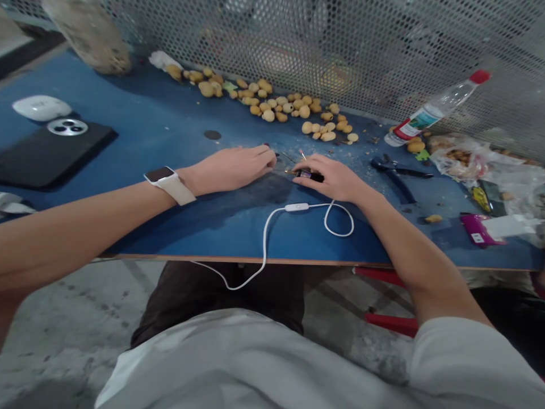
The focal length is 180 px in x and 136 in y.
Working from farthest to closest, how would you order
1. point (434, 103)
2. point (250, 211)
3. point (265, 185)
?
1. point (434, 103)
2. point (265, 185)
3. point (250, 211)

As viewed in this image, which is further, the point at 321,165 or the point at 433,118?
the point at 433,118

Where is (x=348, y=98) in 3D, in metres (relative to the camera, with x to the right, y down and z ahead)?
(0.221, -0.405, 0.506)

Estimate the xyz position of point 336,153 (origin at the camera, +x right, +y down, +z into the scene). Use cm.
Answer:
(16.0, -16.7, 43.2)

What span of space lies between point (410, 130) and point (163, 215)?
62.4 centimetres

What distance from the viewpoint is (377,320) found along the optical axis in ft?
3.396

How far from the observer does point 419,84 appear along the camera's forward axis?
45.1cm

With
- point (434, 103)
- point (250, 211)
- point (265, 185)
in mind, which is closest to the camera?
point (250, 211)

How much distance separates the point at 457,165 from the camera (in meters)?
0.476

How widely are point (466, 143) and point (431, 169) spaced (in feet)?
0.530

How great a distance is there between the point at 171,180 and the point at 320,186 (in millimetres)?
235

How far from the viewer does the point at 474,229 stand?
39.4cm

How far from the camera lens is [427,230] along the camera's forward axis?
37.8 cm

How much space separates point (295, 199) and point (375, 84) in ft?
1.616

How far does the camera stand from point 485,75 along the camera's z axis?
32.3cm

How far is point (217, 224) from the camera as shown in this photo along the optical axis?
0.920 feet

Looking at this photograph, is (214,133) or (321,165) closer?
(321,165)

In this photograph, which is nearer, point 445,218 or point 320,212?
point 320,212

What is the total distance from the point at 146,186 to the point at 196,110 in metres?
0.290

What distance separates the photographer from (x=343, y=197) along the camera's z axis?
30.5 cm

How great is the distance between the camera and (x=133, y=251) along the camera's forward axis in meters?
0.243

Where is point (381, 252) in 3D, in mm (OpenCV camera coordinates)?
(203, 119, 315)

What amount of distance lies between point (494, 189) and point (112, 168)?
0.996 m
